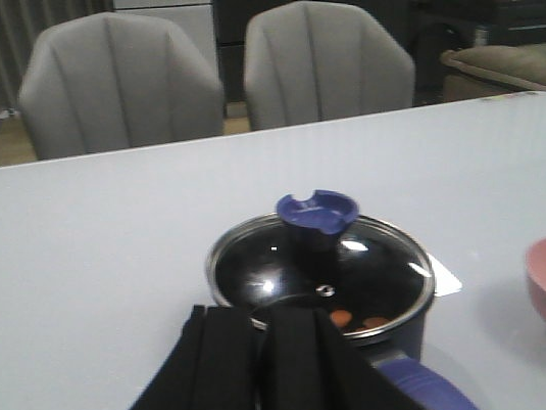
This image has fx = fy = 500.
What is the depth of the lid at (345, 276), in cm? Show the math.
Real span ≈ 16.6 cm
Opposite edges: (207, 273), (433, 278)
Span in pixels = √((433 - 207)² + (278 - 273)²) = 226 px
Distance = focal length × real span / span in pixels = 500 × 16.6 / 226 = 36.7 cm
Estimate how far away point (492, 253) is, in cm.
54.3
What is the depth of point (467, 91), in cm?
179.6
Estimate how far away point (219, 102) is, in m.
1.260
